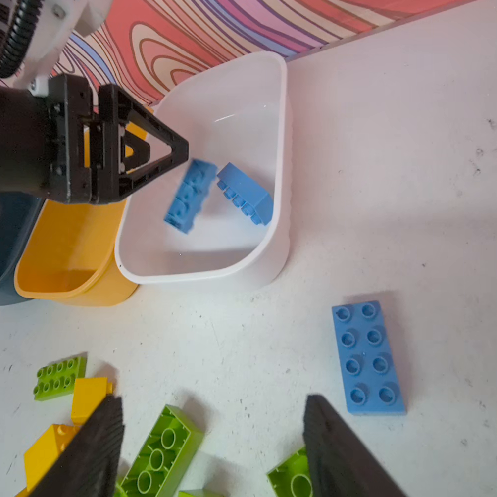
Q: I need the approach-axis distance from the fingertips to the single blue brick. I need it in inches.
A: 3.7 in.
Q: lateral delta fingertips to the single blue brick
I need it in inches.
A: Right by 4.1 in.
